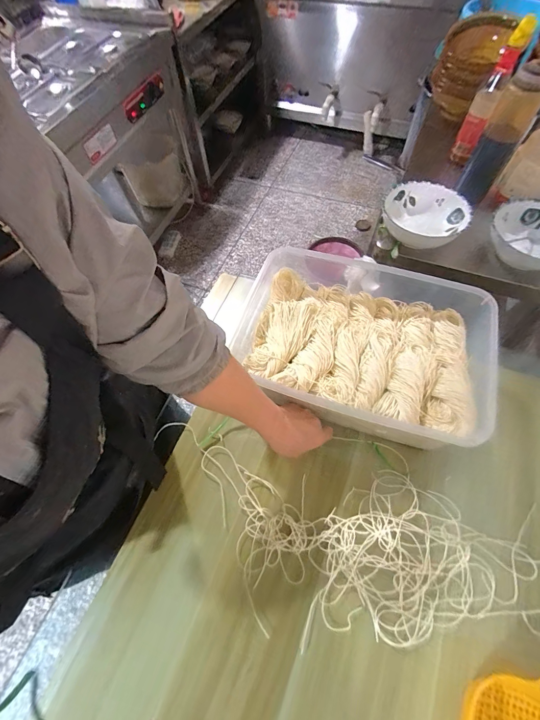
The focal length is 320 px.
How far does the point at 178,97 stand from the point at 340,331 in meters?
1.561

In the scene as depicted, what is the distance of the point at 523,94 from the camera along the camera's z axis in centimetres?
57.0

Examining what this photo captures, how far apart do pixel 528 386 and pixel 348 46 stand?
6.048 ft

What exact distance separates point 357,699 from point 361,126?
2258 mm

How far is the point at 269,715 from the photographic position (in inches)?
16.32

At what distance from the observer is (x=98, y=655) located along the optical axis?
1.400 feet

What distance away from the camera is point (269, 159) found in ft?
6.782

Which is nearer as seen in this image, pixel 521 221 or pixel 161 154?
pixel 521 221

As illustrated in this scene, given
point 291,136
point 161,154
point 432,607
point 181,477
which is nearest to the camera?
point 432,607

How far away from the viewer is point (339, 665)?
449 mm

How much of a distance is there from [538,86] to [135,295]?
760 mm

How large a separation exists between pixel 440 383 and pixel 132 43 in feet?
5.589

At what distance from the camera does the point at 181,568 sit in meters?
0.473

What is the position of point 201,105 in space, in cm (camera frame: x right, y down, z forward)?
(-39.8, -147.6, 185.4)

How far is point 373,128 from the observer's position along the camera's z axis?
69.69 inches

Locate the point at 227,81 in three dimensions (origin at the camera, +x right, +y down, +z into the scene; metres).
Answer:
(-0.224, -1.463, 1.679)

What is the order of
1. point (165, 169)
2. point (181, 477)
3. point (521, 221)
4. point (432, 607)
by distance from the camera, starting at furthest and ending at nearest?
1. point (165, 169)
2. point (521, 221)
3. point (181, 477)
4. point (432, 607)

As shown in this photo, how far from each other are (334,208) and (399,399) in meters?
1.616

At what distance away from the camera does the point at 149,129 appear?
1.376 meters

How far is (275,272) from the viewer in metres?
0.601

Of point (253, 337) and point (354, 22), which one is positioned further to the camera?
point (354, 22)

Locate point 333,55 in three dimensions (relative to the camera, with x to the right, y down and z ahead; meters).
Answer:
(0.321, -1.536, 1.615)
